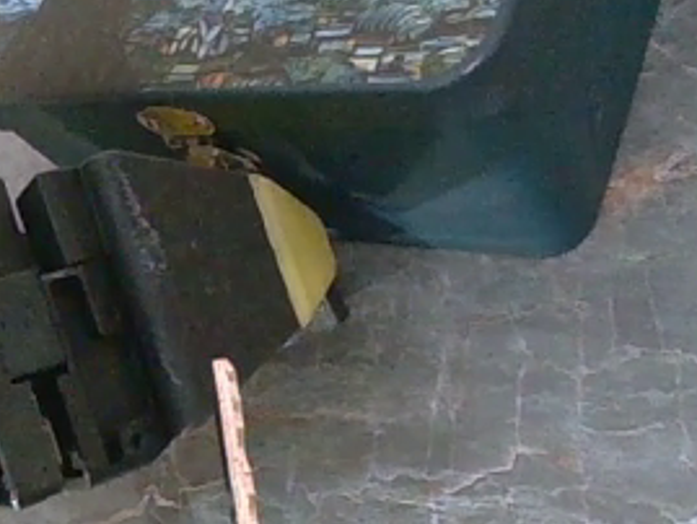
nearer of the surface at 436,271 and the surface at 193,284	the surface at 193,284
depth at the surface at 498,216	24.2cm
the surface at 81,24 depth from viewpoint	26.9cm
